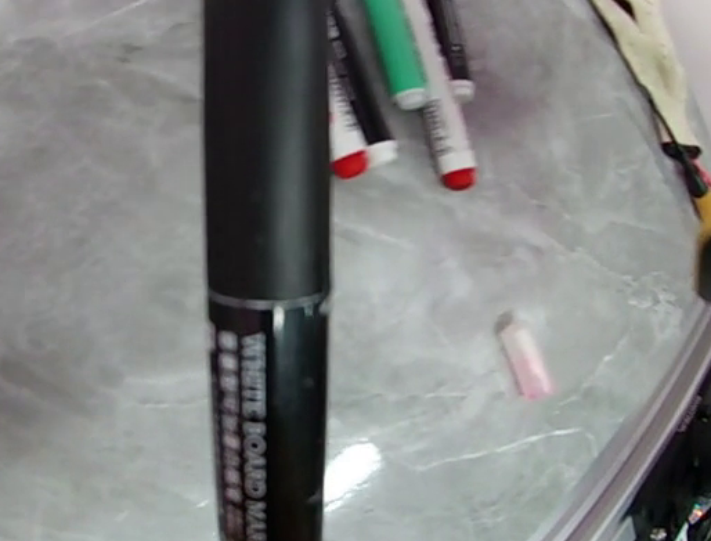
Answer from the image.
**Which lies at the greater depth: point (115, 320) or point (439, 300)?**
I think point (439, 300).

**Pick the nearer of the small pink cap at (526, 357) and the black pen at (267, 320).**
Pretty sure it's the black pen.

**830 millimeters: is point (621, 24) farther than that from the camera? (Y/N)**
N

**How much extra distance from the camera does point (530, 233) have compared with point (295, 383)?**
Close to 224 millimeters.

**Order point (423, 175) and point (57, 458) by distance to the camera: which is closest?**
Going with point (57, 458).

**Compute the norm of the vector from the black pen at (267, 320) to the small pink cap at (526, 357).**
Straight line: 222 millimeters.

